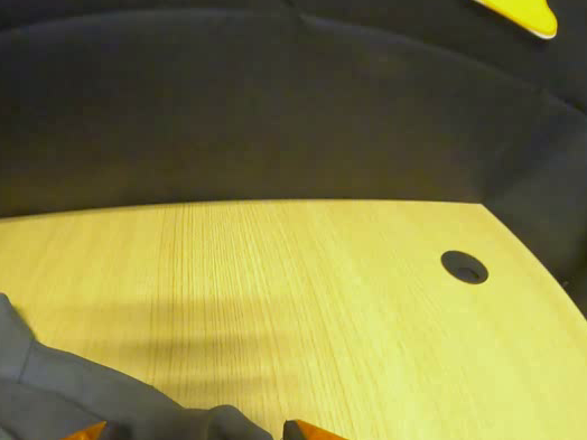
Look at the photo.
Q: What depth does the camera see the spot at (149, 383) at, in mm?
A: About 190 mm.
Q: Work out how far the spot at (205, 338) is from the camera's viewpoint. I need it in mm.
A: 229 mm, roughly.
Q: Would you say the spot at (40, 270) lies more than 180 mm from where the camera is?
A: Yes
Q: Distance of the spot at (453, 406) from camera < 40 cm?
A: Yes
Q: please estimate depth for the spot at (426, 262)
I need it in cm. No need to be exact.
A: Depth: 34 cm.
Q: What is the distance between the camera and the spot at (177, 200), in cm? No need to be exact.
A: 36 cm.
